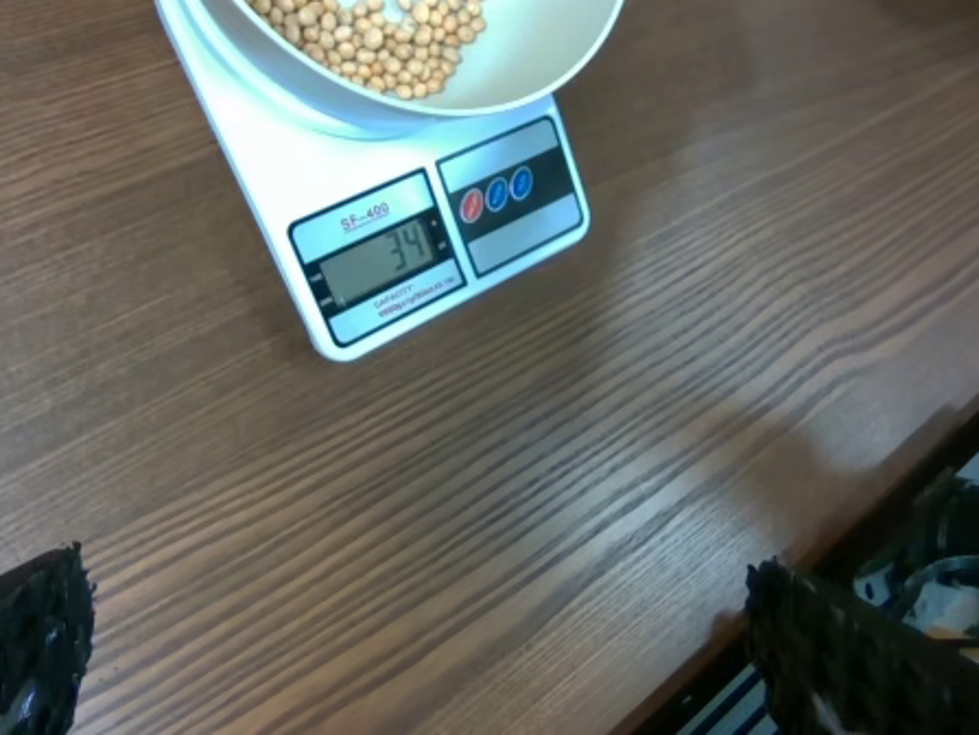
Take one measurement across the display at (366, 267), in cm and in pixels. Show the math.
Real size ~ 4.8 cm
Edges: (330, 285), (429, 238)
Size in pixels = sqrt((429 - 330)**2 + (285 - 238)**2) = 110 px
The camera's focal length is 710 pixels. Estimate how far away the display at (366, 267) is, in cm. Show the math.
Depth = focal length * real size / size in pixels = 710 * 4.8 / 110 = 31.0 cm
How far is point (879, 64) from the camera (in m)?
0.466
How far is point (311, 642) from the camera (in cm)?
30.4
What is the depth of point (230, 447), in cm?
29.1
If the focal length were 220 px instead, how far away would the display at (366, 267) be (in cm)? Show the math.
Depth = focal length * real size / size in pixels = 220 * 4.8 / 110 = 9.6 cm
